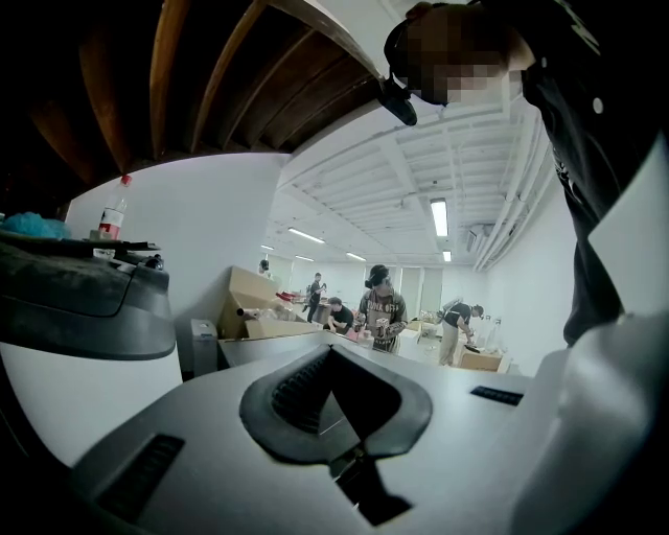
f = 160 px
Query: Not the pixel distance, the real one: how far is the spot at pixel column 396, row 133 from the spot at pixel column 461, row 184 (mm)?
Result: 1282 mm
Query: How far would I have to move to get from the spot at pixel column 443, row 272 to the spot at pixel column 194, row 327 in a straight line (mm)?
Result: 5458 mm
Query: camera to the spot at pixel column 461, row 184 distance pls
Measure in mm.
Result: 1528 mm
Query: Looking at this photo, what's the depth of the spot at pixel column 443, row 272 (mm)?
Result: 4166 mm
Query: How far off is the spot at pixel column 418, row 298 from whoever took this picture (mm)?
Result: 4352 mm
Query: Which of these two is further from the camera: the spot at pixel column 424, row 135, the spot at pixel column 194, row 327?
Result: the spot at pixel column 424, row 135
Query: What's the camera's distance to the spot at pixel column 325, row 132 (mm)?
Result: 1165 mm
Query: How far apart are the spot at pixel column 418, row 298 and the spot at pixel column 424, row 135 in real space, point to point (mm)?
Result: 4303 mm
